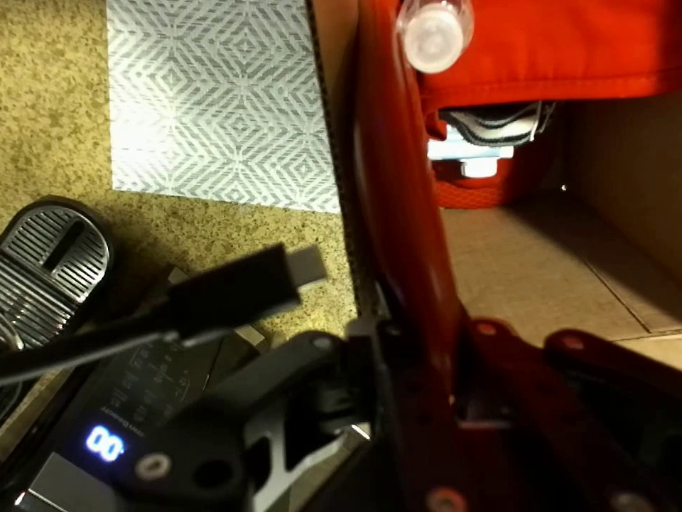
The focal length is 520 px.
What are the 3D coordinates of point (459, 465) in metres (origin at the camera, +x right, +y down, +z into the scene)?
(0.017, 0.030, 0.076)

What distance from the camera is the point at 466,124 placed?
35.7 centimetres

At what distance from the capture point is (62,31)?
43.8 cm

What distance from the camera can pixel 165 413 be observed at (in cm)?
36.5

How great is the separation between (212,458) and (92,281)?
44.8cm

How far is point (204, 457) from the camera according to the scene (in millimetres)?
86

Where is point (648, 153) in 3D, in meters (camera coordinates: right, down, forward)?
(0.191, -0.064, 0.334)

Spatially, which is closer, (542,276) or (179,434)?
(179,434)

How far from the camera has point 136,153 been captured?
0.483 m

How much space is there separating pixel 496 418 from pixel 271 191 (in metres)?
0.417

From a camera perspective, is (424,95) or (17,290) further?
(17,290)

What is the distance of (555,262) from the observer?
14.52 inches

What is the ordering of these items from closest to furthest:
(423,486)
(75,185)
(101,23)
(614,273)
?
(423,486), (614,273), (101,23), (75,185)

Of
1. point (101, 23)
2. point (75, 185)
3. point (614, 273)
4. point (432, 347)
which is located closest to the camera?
point (432, 347)

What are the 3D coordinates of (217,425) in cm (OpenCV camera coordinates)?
(-2.2, 3.1, 9.3)

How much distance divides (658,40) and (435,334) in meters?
0.220

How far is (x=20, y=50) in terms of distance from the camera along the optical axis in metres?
0.444

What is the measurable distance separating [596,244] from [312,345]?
0.323 meters

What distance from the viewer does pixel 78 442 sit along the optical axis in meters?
0.297

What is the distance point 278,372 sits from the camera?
109mm

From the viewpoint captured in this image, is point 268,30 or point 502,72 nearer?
point 502,72

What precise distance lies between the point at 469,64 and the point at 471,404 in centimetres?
22.5

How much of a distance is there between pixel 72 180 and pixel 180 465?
48.3 centimetres
